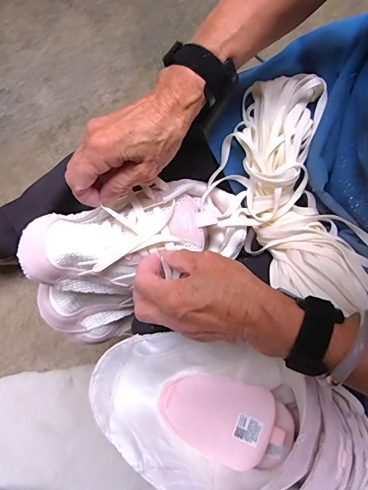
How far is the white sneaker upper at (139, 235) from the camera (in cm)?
40.0
